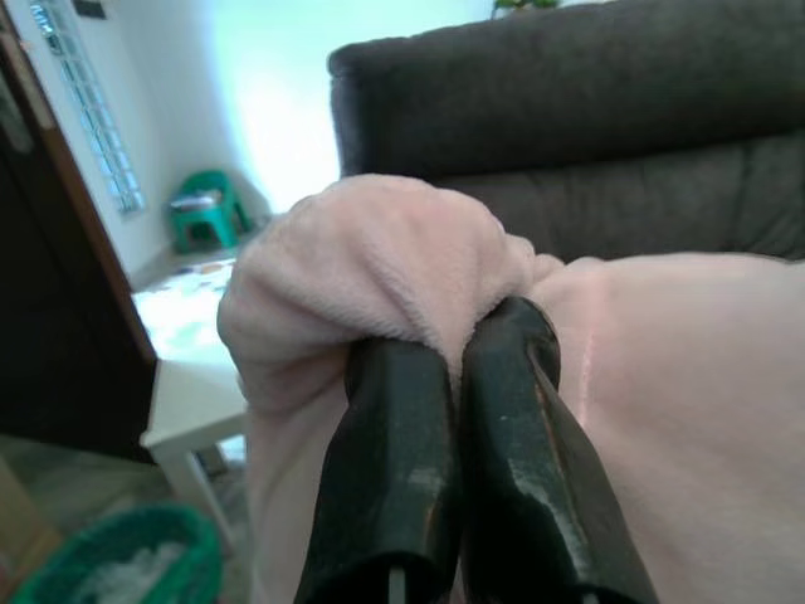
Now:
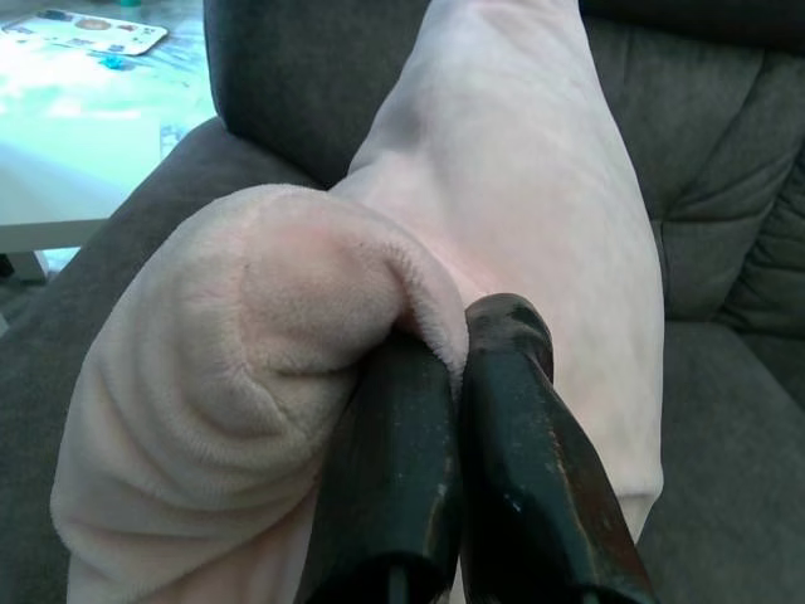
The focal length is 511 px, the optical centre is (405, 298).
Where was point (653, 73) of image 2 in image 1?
[664, 180]
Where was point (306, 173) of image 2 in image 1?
hidden
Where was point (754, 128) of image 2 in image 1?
[759, 192]
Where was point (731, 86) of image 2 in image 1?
[726, 170]
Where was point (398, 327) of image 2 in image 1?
moved
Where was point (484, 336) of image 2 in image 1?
on the gripper
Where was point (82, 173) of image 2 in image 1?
hidden
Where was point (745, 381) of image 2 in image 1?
out of view
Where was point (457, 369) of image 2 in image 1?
on the gripper
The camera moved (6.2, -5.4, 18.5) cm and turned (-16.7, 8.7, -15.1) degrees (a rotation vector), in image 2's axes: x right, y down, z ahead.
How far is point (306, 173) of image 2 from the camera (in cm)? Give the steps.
Same point in image 1: hidden, so can't triangulate
Depth ≈ 54.8 cm
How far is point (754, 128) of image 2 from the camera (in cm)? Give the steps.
Same point in image 1: (759, 192)
Lens distortion: small
With the camera's turn undone = (759, 192) rotated by (16.7, -8.7, 15.1) degrees = (710, 132)
Shift in x = 710 - 754 = -44 px
Pixels from centre = 710 - 405 = 305 px
Depth = (focal length · move right - pixels from centre · move ahead) / shift = (511 · 6.2 - 305 · 18.5) / (-44) = (3168.2 - 5642.5) / (-44) = -2474.3 / (-44) = 56.2 cm
